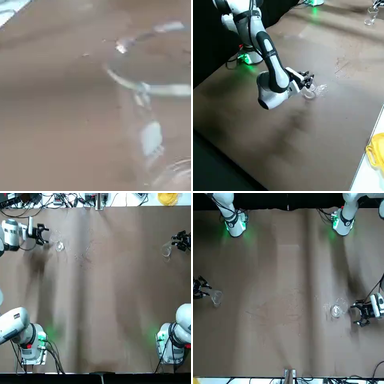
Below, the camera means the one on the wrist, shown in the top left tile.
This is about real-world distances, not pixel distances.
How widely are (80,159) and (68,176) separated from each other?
0.92 inches

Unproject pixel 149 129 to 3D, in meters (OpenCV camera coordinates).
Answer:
(0.035, 0.022, 0.228)

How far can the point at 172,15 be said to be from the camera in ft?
2.088

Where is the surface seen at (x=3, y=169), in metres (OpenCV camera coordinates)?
(-0.083, 0.068, 0.335)

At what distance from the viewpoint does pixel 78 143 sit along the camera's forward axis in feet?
1.132

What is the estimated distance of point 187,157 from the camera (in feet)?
0.746

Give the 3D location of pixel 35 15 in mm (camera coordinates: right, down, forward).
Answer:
(-132, -179, 825)

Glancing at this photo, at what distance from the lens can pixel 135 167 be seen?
0.292 m

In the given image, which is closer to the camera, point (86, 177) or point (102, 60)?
point (86, 177)

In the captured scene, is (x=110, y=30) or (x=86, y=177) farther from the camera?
(x=110, y=30)

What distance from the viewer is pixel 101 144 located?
13.19 inches

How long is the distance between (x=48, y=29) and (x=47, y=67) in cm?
19.3

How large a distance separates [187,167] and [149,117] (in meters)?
0.045

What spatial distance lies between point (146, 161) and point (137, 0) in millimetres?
580

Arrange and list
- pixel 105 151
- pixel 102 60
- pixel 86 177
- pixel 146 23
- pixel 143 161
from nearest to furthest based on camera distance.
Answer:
pixel 143 161
pixel 86 177
pixel 105 151
pixel 102 60
pixel 146 23

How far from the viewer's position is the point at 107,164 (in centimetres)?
30.7

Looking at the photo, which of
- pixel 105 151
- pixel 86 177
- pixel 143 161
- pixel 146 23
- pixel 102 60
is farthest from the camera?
pixel 146 23

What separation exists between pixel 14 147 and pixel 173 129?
19.5cm

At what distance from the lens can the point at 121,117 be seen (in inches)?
14.46

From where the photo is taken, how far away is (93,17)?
0.714 metres

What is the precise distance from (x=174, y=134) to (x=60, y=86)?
0.263 meters

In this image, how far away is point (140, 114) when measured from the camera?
0.754ft
